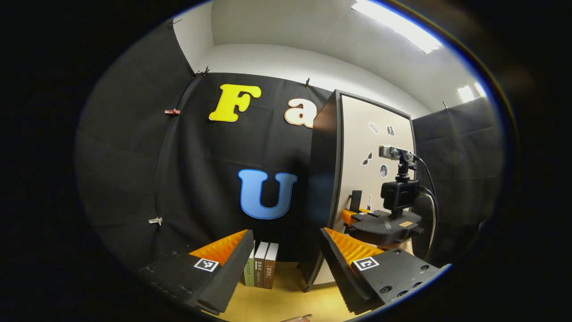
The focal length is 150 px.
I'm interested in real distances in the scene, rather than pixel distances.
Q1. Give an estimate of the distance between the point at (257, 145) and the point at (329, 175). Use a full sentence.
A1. The real-world distance between the point at (257, 145) and the point at (329, 175) is approximately 488 mm.

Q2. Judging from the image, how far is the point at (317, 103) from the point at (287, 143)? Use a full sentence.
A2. The point at (287, 143) lies at a distance from the point at (317, 103) of about 441 mm.

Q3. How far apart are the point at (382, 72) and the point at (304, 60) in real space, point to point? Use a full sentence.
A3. The point at (382, 72) and the point at (304, 60) sit about 1308 mm from each other.

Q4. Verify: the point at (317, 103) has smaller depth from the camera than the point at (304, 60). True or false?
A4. true

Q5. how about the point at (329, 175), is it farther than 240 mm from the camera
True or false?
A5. true

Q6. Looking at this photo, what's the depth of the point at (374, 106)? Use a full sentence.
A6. The z-distance from the camera to the point at (374, 106) is 416 mm.

